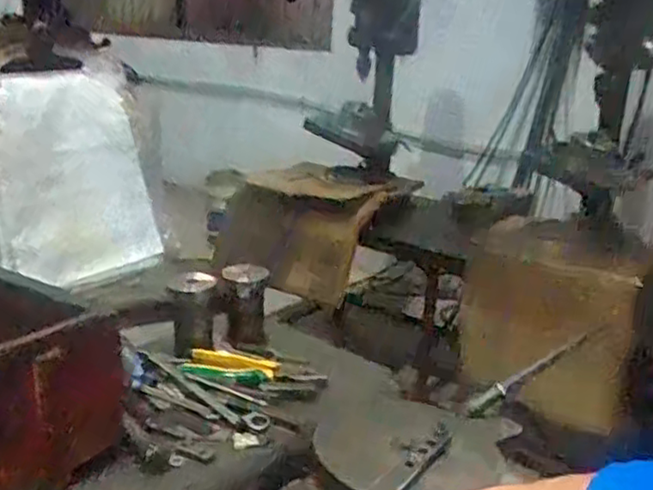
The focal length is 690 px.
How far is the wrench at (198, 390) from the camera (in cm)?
85.3
